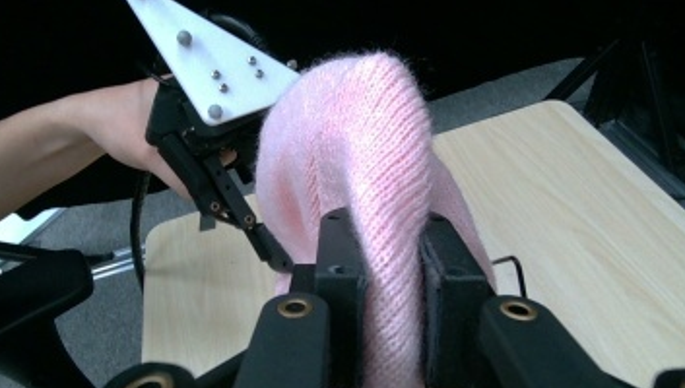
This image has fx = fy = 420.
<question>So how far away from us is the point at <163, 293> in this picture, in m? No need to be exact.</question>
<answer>0.48 metres</answer>
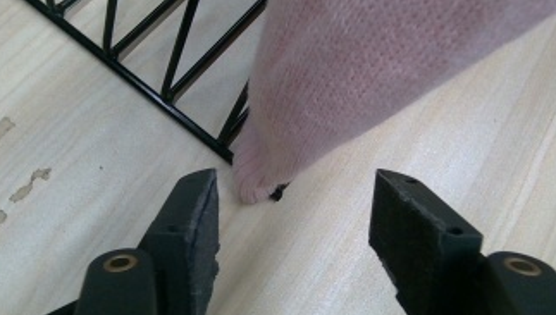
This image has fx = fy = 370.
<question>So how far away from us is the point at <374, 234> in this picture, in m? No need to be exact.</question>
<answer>0.11 metres</answer>
